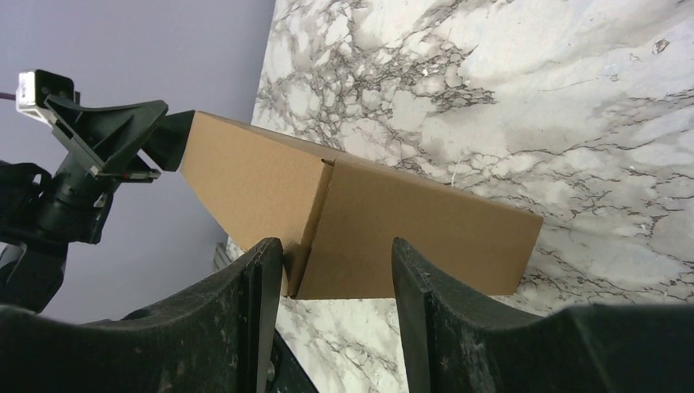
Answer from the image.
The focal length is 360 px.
If I'm looking through this camera, how far away is pixel (65, 38)?
a) 580 millimetres
b) 295 millimetres
a) 580 millimetres
If I'm looking through this camera, how far away is pixel (205, 276)?
a) 836 millimetres
b) 591 millimetres
a) 836 millimetres
If I'm looking through this camera, how far away is pixel (478, 36)?
a) 507 millimetres
b) 183 millimetres
c) 304 millimetres
d) 110 millimetres
c) 304 millimetres
If I'm looking through this camera, how far away is pixel (669, 295)?
a) 22 millimetres
b) 92 millimetres
c) 190 millimetres
d) 45 millimetres
c) 190 millimetres
If I'm looking through this camera, how far away is pixel (395, 78)?
a) 387 millimetres
b) 1091 millimetres
c) 649 millimetres
a) 387 millimetres
If I'm looking through this camera, how far away is pixel (497, 52)?
a) 473 millimetres
b) 776 millimetres
c) 288 millimetres
c) 288 millimetres
